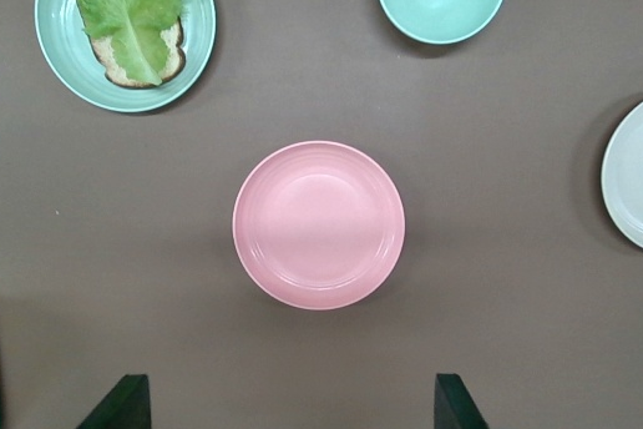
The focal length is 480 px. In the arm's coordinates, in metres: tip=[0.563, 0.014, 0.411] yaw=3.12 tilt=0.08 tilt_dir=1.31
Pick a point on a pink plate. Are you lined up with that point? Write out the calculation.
Pink plate: at (318, 210)
Where the gripper would land: (322, 197)
Gap right in the image ≈ -0.005 m
Gap up in the image ≈ -0.015 m
Image right, in the arm's axes = (cos(yaw), sin(yaw)) = (cos(3.12), sin(3.12)) = (-1.000, 0.022)
Image up, in the arm's axes = (-sin(yaw), cos(yaw)) = (-0.022, -1.000)
Move = gap right · image right + gap up · image up = -0.005 · (-1.000, 0.022) + (-0.015) · (-0.022, -1.000) = (0.005, 0.015) m
New position = tip + move = (0.563, 0.014) + (0.005, 0.015) = (0.568, 0.029) m
Length of the move = √(0.005² + 0.015²) = 0.016 m
Lined up (within 0.02 m)? 0.016 < 0.02, so yes
